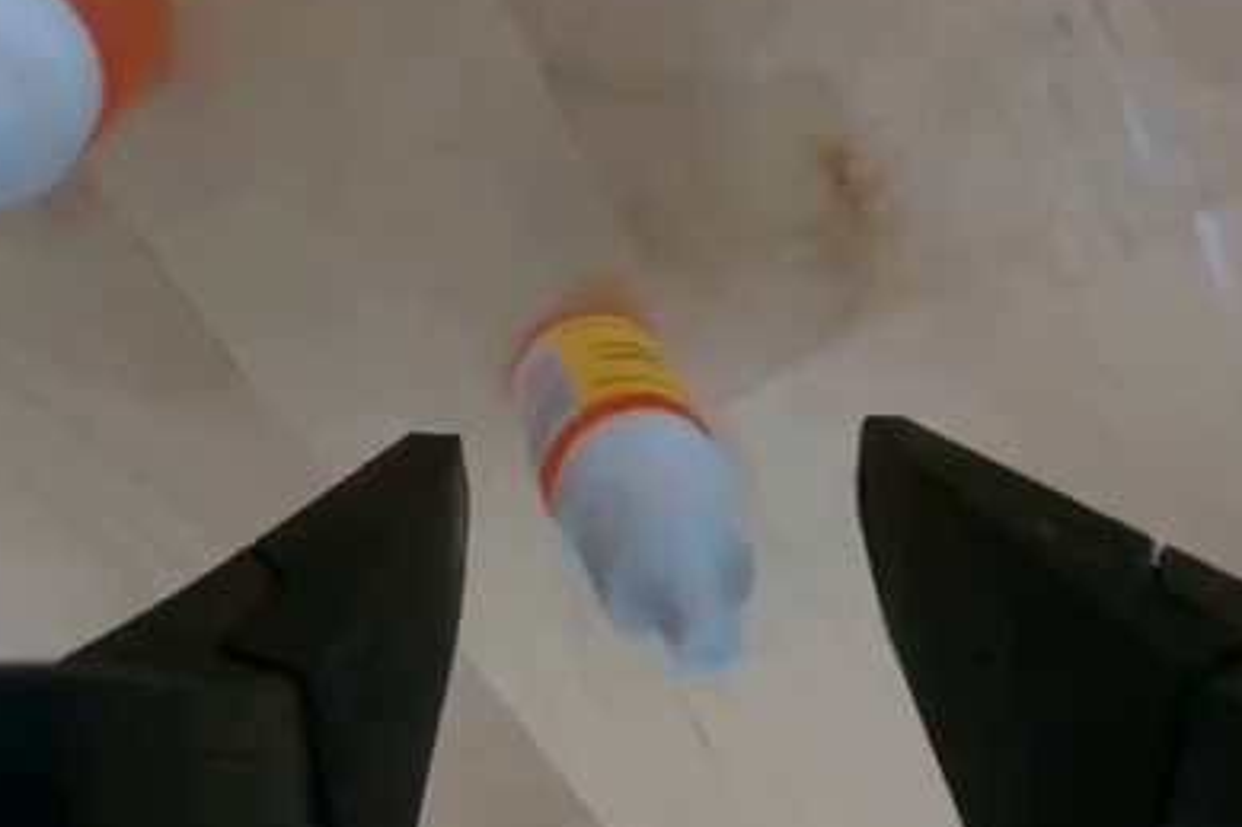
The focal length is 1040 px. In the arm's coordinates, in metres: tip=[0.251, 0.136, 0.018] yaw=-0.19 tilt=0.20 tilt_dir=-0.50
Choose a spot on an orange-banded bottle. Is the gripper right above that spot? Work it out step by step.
Orange-banded bottle: at (636, 477)
Going straight down, the gripper lands at: (665, 454)
Error right in the picture ≈ -0.006 m
Error up in the picture ≈ 0.006 m (measured in the arm's xy plane; from this camera angle, the point appears below the landing spot)
Picture right, in the arm's axes = (cos(yaw), sin(yaw)) = (cos(-0.19), sin(-0.19)) = (0.982, -0.189)
Picture up, in the arm's axes = (-sin(yaw), cos(yaw)) = (0.189, 0.982)
Move = error right * picture right + error up * picture up = -0.006 * (0.982, -0.189) + 0.006 * (0.189, 0.982) = (-0.005, 0.007) m
Goal = tip + move = (0.251, 0.136) + (-0.005, 0.007) = (0.246, 0.143) m
Length of the move = sqrt((-0.005)^2 + 0.007^2) = 0.009 m
Lined up (within 0.02 m)? 0.009 < 0.02, so yes
